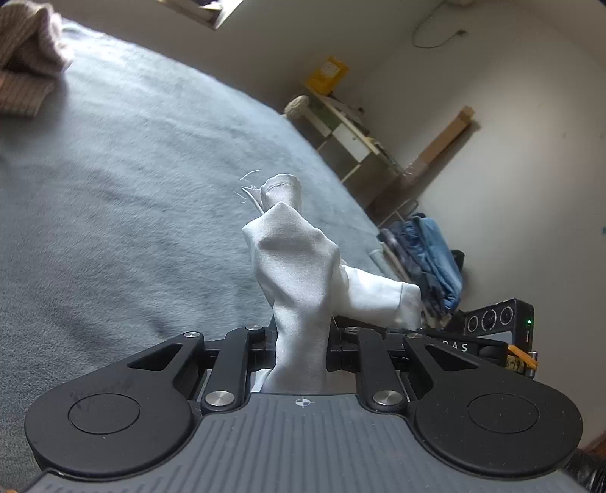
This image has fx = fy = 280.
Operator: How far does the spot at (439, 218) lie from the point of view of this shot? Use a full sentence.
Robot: The spot at (439, 218) sits 1.612 m from the camera.
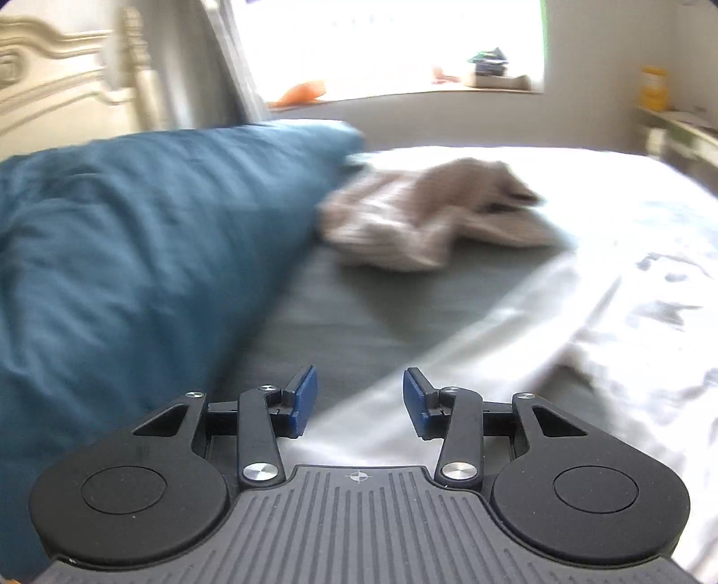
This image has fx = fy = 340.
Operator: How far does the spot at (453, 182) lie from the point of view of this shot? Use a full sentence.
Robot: The spot at (453, 182) sits 0.542 m from the camera.
